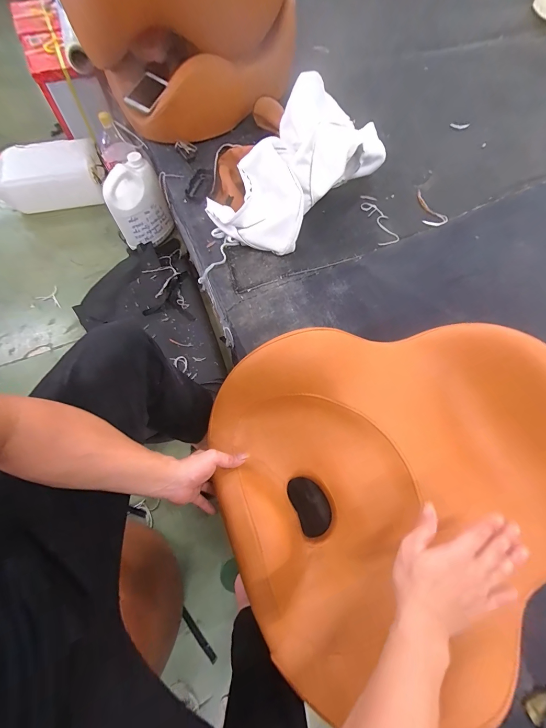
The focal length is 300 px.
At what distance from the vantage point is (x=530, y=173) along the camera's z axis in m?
0.957

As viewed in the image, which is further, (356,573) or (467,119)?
(467,119)

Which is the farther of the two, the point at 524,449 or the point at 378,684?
the point at 524,449

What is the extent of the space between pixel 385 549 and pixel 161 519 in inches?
24.29

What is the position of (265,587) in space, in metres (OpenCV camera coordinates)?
(-0.011, 0.341, 0.456)

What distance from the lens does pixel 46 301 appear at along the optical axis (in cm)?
106.9

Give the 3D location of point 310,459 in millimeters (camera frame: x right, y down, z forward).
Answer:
(67, 173, 537)

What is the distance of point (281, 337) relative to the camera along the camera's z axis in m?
0.508

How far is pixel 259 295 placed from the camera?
2.404 ft

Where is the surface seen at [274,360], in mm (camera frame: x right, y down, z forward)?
(2, -6, 515)

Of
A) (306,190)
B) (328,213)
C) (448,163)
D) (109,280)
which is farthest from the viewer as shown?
(109,280)

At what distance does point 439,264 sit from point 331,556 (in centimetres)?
72.1

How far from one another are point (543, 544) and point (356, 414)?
0.988ft

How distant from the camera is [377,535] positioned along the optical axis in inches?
18.70

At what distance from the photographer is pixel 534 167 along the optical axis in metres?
0.966

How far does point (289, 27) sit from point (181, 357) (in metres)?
1.026

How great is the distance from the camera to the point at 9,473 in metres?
0.342

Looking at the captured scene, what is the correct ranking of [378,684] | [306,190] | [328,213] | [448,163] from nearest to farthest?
1. [378,684]
2. [306,190]
3. [328,213]
4. [448,163]

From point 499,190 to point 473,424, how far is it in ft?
2.767

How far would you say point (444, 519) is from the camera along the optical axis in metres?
0.461

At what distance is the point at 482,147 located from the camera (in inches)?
38.24

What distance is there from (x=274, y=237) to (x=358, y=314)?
0.927 feet

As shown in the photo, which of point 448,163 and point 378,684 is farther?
point 448,163
